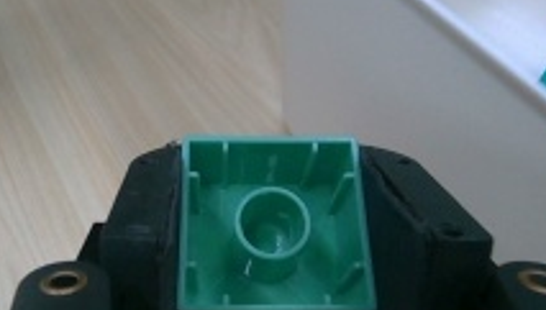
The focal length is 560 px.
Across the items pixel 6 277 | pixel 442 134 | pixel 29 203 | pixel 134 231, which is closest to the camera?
pixel 134 231

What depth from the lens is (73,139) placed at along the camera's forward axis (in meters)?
0.30

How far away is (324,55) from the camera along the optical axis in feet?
0.68

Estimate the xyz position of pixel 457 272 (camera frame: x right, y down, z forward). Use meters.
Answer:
(0.024, 0.015, 0.075)

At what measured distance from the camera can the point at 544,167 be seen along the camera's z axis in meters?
0.14

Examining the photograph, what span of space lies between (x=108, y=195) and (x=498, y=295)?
236 mm

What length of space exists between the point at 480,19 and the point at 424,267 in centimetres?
29.6

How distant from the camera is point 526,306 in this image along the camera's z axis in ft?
0.22

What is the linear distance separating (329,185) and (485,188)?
71mm

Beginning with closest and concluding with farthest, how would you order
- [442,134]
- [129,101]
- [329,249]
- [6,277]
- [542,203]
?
1. [329,249]
2. [542,203]
3. [442,134]
4. [6,277]
5. [129,101]

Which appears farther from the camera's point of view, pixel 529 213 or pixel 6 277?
pixel 6 277

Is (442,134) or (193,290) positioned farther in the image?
(442,134)

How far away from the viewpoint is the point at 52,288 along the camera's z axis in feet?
0.22

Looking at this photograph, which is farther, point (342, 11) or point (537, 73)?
point (537, 73)

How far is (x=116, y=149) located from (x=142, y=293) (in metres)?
0.23

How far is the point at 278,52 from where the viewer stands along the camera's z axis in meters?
0.34

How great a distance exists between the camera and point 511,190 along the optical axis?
154mm

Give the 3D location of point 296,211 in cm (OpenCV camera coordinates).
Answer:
(0.4, 1.0, 9.6)

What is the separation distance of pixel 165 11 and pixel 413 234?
1.016ft

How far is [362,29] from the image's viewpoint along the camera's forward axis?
0.17m

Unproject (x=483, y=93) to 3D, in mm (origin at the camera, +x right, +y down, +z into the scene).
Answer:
(51, -15, 142)

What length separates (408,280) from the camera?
0.260 feet

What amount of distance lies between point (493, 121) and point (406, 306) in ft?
0.26
